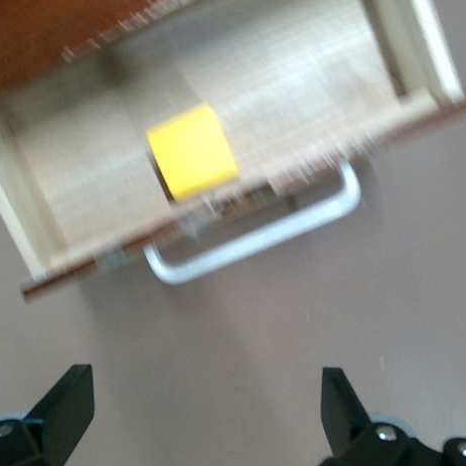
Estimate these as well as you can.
> In which direction, left or right, would the handle at column 340, row 203 need to slide to be horizontally centred in this wrist-camera image?
left
> With an aperture of 80 mm, is the gripper too narrow for the yellow block at column 190, row 148?
nope
> relative to the handle at column 340, row 203, is the yellow block at column 190, row 148 left or right in the picture?
left
> For moving the handle at column 340, row 203 to the drawer at column 313, row 78, state the direction in the image: up or down.
up
> Versus the yellow block at column 190, row 148, is the drawer at column 313, row 78 further right or further left in the image?
right
> Moving the yellow block at column 190, row 148 toward the drawer at column 313, row 78: up or down, as seen in the picture?
up
